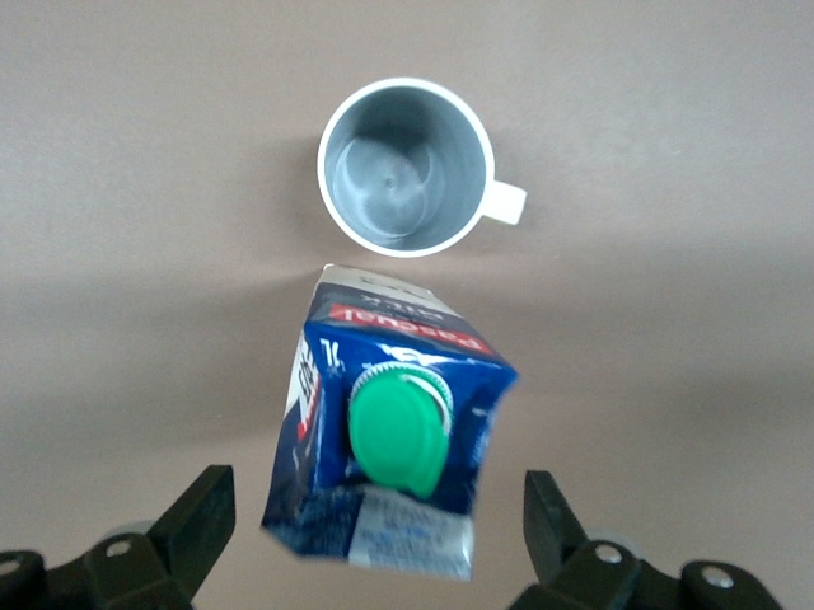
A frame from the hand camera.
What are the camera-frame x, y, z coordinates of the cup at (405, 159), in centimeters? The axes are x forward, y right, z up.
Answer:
[31.5, -0.4, 9.7]
